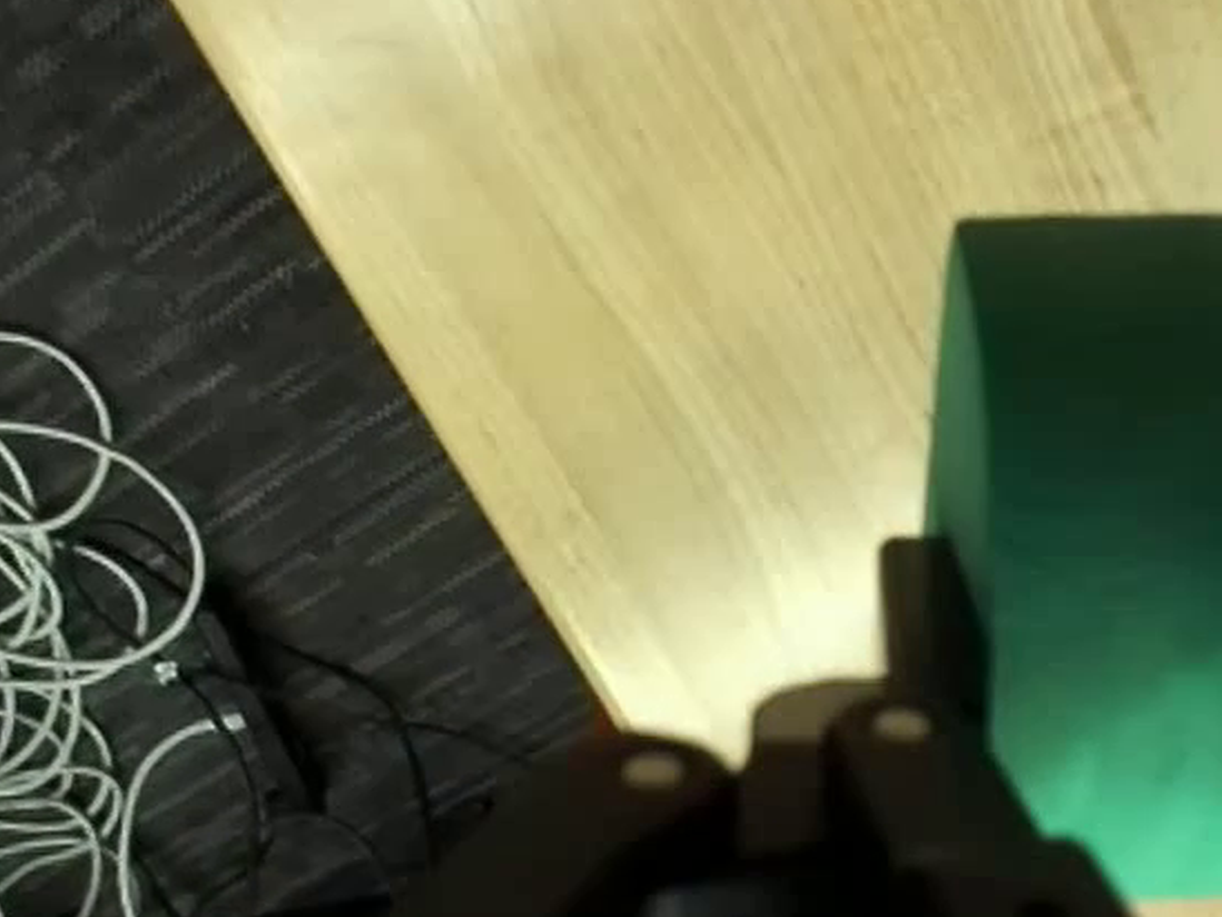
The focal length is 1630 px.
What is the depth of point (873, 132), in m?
0.359
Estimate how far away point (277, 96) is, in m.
0.355
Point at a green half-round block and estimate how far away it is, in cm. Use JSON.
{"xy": [1165, 515], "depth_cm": 14.4}
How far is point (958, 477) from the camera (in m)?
0.159
